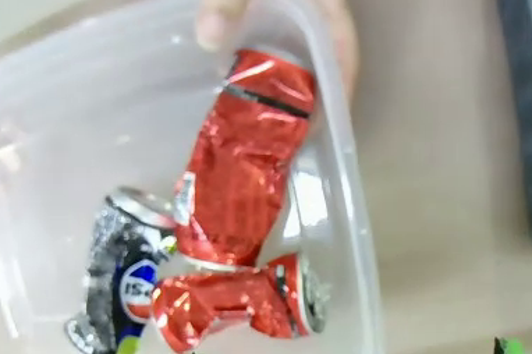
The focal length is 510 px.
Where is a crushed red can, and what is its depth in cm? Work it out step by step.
Pixel: (231, 186)
Endpoints: (199, 265), (288, 60)
Apparent span = sqrt((288 - 199)**2 + (265 - 60)**2) = 223 px
True span ~ 11.6 cm
Depth = focal length * true span / apparent span = 510 * 11.6 / 223 = 26.5 cm
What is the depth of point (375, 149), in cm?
38.7
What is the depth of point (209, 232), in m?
0.259
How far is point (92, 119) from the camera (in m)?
0.309
